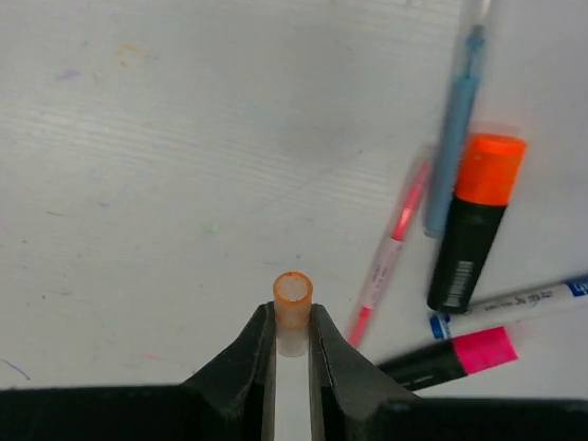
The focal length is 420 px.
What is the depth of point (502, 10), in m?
0.185
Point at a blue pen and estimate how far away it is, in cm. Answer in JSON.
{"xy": [479, 11], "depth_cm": 18.6}
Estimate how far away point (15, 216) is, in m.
0.248
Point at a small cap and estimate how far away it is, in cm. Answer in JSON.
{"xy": [493, 157], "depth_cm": 20.1}
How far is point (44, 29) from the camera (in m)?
0.200
